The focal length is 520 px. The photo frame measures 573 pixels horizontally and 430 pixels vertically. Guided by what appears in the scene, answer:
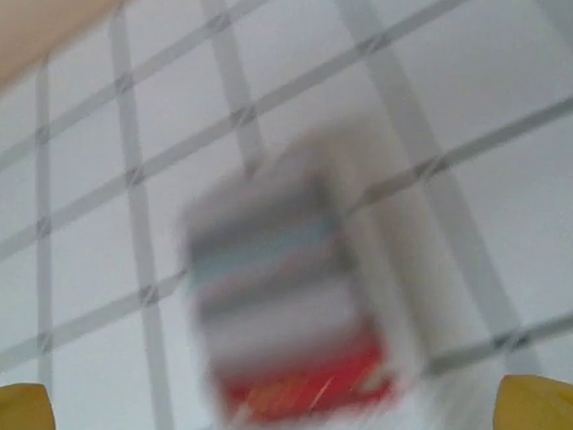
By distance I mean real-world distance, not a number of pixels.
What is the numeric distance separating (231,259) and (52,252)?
0.719 feet

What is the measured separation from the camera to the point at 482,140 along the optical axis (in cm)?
28.3

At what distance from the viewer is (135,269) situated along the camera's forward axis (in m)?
0.362

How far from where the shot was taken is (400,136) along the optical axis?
0.306 meters

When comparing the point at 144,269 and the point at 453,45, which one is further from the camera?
the point at 144,269

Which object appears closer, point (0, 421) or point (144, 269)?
point (0, 421)

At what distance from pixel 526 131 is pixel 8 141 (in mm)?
455

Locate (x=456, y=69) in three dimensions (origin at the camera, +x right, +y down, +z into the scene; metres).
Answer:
(0.098, -0.084, 0.306)

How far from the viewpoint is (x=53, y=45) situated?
52.1 cm

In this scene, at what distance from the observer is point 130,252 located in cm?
37.0

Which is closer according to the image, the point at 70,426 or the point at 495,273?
the point at 495,273

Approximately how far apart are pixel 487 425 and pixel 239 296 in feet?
0.410

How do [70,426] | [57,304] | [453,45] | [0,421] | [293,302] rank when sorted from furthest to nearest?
[57,304] > [70,426] > [453,45] > [293,302] > [0,421]

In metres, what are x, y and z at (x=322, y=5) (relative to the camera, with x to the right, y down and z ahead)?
(0.025, -0.148, 0.371)

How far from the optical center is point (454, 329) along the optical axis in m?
0.254

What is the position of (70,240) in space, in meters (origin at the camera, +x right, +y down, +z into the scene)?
(-0.171, 0.020, 0.404)

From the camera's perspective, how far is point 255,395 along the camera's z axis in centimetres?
24.4

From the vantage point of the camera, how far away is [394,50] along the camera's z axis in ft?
1.082

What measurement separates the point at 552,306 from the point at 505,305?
0.020 m

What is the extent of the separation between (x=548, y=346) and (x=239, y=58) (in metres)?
0.279

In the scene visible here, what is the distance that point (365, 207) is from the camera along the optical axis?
300 millimetres

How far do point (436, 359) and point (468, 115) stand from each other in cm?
13.3

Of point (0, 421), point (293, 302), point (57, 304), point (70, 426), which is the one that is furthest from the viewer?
point (57, 304)
